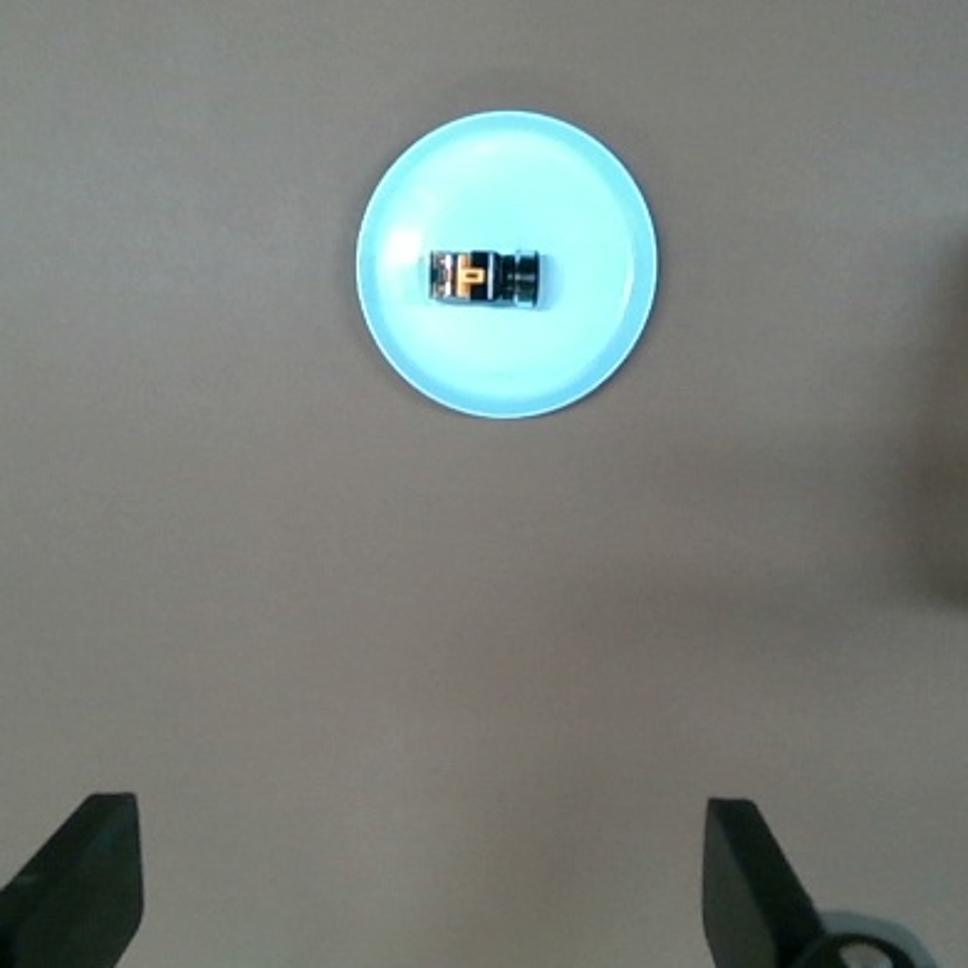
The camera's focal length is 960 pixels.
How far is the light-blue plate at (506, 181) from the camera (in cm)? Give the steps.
Physical size ≈ 18.5 cm
Edges: (506, 112), (506, 417)
Apparent size = 417 − 112 = 305 px
Depth = focal length × physical size ÷ apparent size = 960 × 18.5 ÷ 305 = 58.2 cm
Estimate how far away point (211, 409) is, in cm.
63.2
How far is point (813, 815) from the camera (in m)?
0.667
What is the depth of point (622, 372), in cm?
61.9
